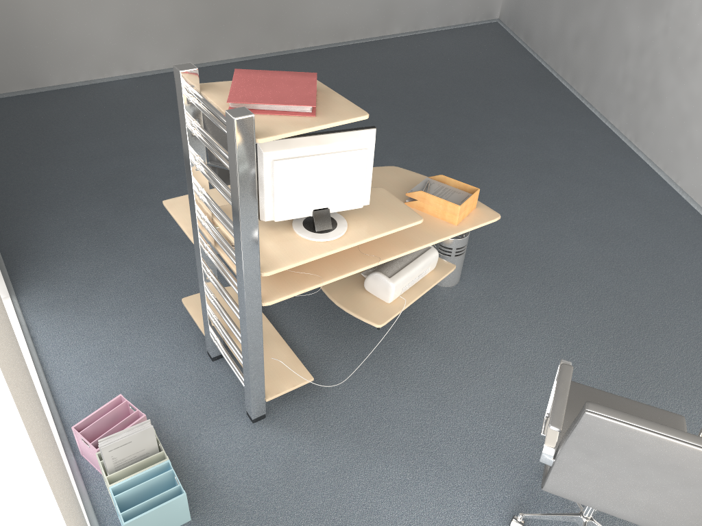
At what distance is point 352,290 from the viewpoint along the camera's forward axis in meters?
3.31

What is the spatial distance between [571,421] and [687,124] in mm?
3605

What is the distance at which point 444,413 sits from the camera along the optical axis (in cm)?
304

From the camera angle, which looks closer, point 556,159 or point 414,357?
point 414,357

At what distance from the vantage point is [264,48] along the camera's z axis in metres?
6.95

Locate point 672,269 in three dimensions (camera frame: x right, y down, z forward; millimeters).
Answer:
(2184, 44, 4134)

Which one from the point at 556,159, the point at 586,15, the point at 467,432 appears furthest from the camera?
the point at 586,15

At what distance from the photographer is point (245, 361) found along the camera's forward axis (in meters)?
2.69

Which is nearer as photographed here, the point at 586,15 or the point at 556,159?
the point at 556,159

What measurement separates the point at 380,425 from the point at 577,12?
5538 millimetres

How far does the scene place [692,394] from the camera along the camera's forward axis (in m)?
3.24

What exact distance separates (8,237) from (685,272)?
4511 millimetres

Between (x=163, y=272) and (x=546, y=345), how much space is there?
234cm

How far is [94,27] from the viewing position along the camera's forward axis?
5823mm

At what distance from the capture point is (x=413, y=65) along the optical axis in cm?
705

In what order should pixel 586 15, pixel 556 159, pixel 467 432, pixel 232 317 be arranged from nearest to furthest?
pixel 467 432 < pixel 232 317 < pixel 556 159 < pixel 586 15

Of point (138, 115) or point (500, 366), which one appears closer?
point (500, 366)

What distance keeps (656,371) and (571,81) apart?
4.35 meters

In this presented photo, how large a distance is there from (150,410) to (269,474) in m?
0.69

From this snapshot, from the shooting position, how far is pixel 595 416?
69.0 inches

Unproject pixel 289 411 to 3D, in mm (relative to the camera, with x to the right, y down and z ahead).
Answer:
(-302, 730, 2989)

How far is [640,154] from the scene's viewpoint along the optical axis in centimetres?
549

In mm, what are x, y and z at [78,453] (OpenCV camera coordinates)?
(-1224, 855, 2732)
